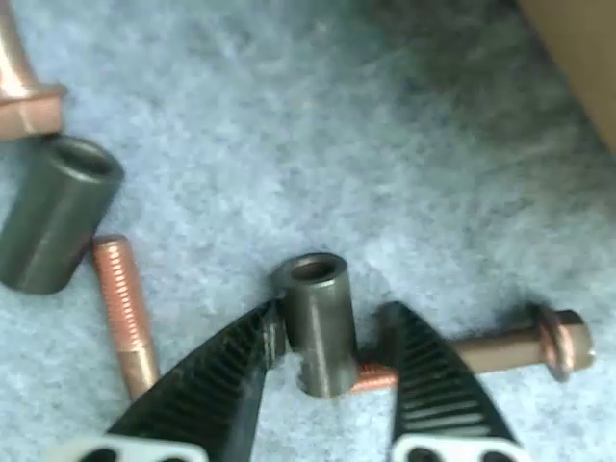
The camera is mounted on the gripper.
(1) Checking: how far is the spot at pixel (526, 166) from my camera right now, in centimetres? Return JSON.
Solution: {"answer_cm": 10.2}
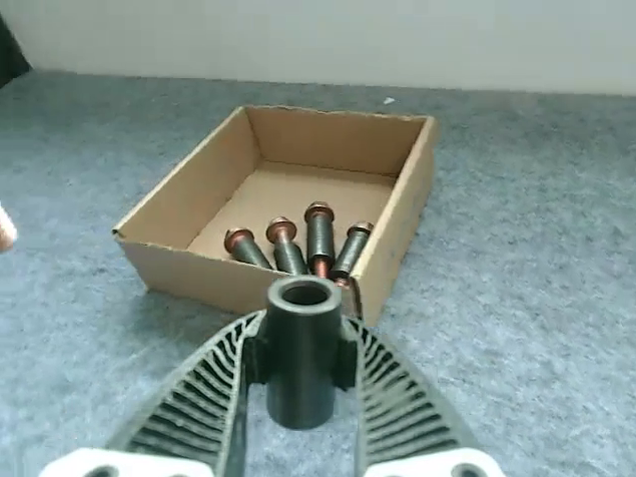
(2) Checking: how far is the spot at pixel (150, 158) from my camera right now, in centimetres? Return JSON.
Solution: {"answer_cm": 42.8}
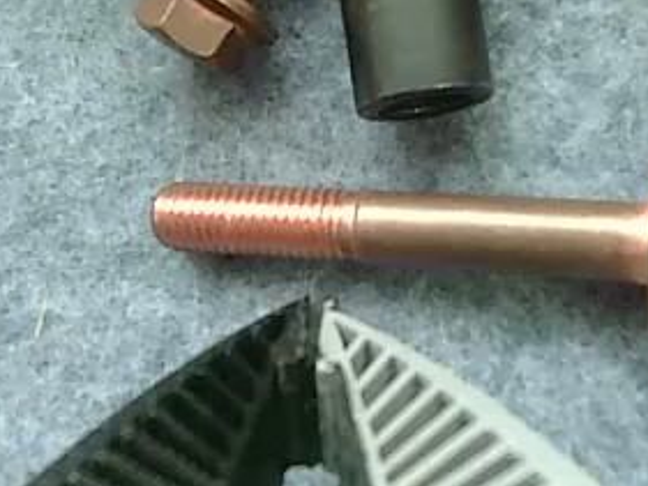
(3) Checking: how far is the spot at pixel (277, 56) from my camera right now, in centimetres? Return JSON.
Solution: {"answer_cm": 14.7}
